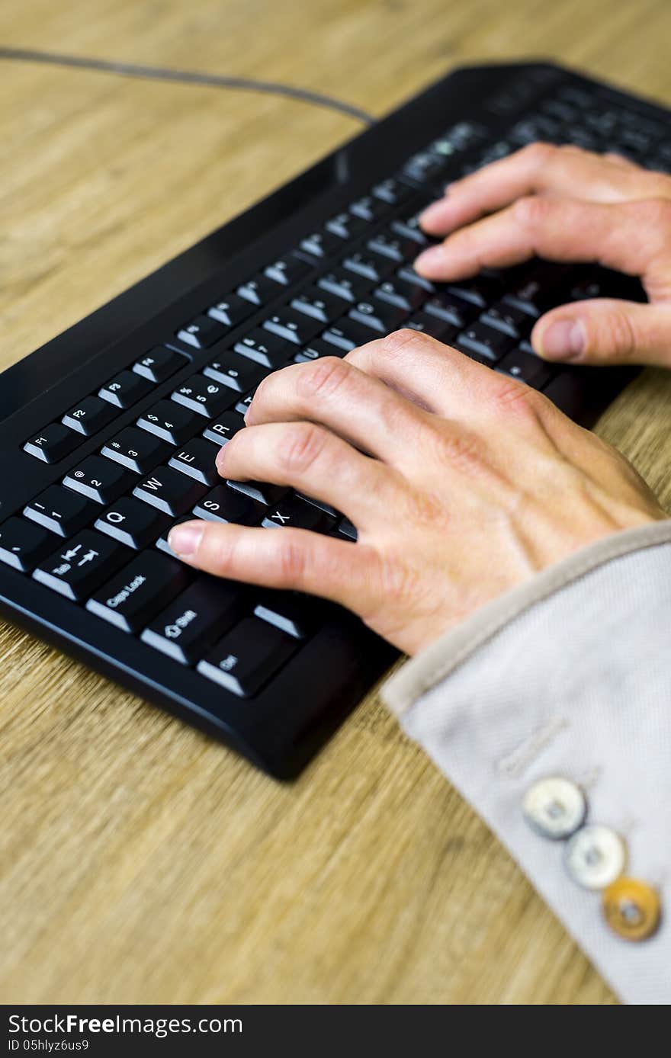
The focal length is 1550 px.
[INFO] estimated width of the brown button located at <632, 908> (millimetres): 15
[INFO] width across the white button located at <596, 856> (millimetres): 15
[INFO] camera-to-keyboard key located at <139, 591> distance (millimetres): 404
